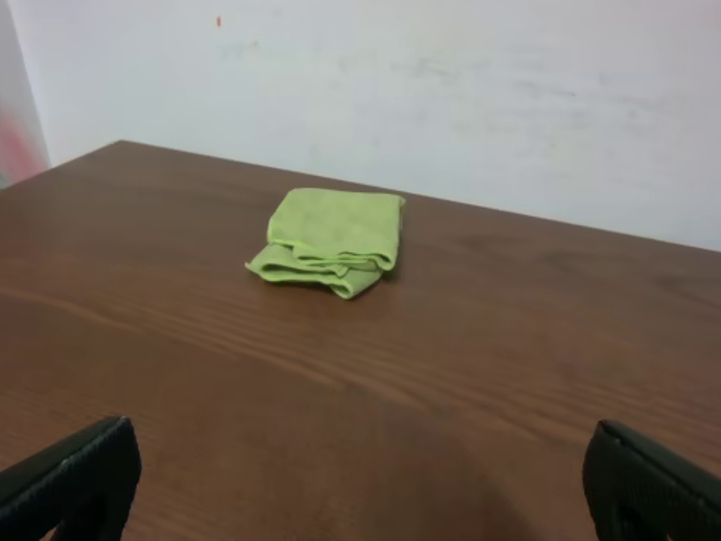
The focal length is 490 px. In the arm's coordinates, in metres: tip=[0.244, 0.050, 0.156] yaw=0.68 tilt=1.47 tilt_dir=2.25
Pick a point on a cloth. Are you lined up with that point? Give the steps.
Cloth: at (328, 238)
Spot straight below the gripper: below the picture
Offset right in the picture ≈ -0.017 m
Offset up in the picture ≈ 0.331 m
Picture right, in the arm's axes = (cos(yaw), sin(yaw)) = (cos(0.68), sin(0.68)) = (0.778, 0.629)
Picture up, in the arm's axes = (-sin(yaw), cos(yaw)) = (-0.629, 0.778)
Move = offset right × picture right + offset up × picture up = -0.017 × (0.778, 0.629) + 0.331 × (-0.629, 0.778) = (-0.221, 0.247) m
Target = tip + move = (0.244, 0.050) + (-0.221, 0.247) = (0.023, 0.297) m
Length of the move = √((-0.221)² + 0.247²) = 0.331 m
Lined up (within 0.02 m)? 0.331 ≥ 0.02, so no
